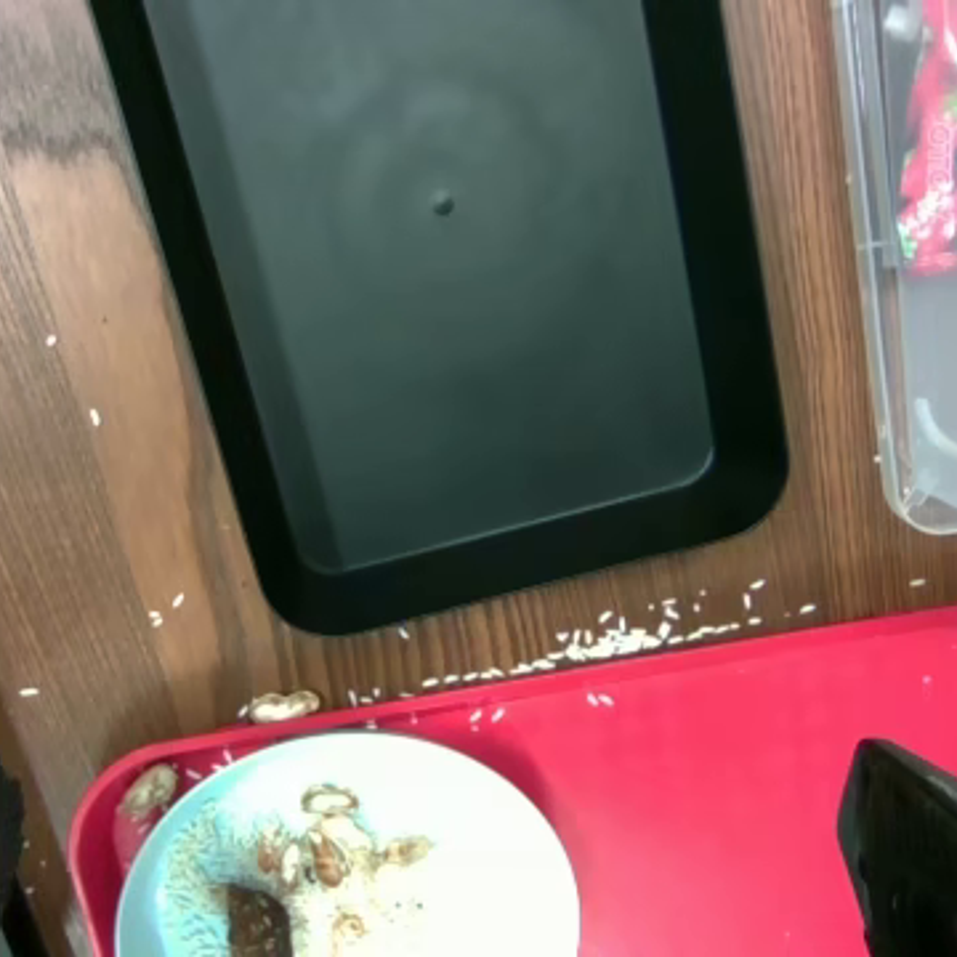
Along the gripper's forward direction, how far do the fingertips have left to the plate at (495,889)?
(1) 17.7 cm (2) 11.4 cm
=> (1)
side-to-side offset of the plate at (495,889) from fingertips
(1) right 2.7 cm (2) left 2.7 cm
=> (1)
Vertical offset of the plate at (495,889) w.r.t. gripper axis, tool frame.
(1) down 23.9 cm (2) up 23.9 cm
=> (1)
